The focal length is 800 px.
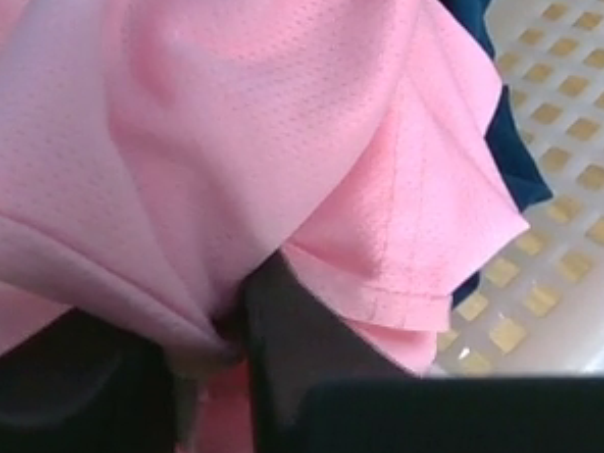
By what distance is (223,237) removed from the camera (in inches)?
4.37

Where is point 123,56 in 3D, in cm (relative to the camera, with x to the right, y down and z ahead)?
(-2.4, -2.2, 10.3)

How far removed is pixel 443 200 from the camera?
0.137 m

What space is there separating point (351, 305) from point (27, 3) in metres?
0.067

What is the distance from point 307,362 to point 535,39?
6.67 inches

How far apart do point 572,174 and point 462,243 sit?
6.5cm

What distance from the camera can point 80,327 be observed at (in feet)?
0.304

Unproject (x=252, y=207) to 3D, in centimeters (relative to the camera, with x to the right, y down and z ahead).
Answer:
(-0.7, -0.3, 11.1)

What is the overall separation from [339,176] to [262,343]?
38 mm

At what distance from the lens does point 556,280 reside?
0.177m

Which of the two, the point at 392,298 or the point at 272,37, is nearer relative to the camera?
the point at 272,37

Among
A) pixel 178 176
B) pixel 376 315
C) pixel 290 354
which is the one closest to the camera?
pixel 290 354

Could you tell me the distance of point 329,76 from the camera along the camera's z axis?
0.114 meters

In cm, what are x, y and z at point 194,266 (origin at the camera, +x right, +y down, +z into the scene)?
(-1.5, 0.5, 11.0)

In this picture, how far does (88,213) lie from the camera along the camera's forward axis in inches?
3.73

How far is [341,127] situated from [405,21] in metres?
0.019

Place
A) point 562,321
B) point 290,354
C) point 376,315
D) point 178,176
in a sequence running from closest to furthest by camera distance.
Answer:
point 290,354, point 178,176, point 376,315, point 562,321

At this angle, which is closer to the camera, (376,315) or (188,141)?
(188,141)

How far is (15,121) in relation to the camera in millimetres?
93

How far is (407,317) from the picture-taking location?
0.440 ft

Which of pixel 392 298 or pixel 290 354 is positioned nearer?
pixel 290 354

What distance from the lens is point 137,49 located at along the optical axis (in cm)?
10.3

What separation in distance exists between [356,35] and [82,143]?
0.144 feet
